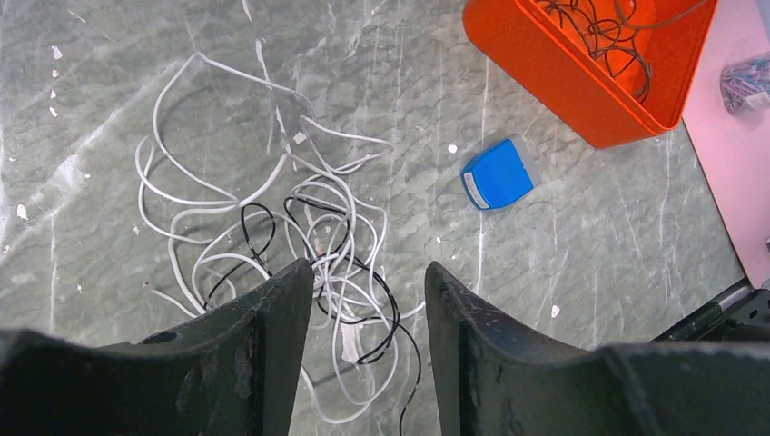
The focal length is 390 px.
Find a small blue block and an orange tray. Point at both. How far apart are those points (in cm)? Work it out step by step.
Small blue block: pixel (501, 174), depth ≈ 28.1 cm
Orange tray: pixel (511, 31), depth ≈ 27.5 cm
Gap across the image ≈ 10.1 cm
Depth gap = 28.1 − 27.5 = 0.6 cm
Total distance = √(gap across the image² + depth gap²) = √(10.1² + 0.6²) = 10.1 cm
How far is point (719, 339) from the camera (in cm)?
38.4
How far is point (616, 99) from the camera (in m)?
0.288
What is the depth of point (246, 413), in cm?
7.7
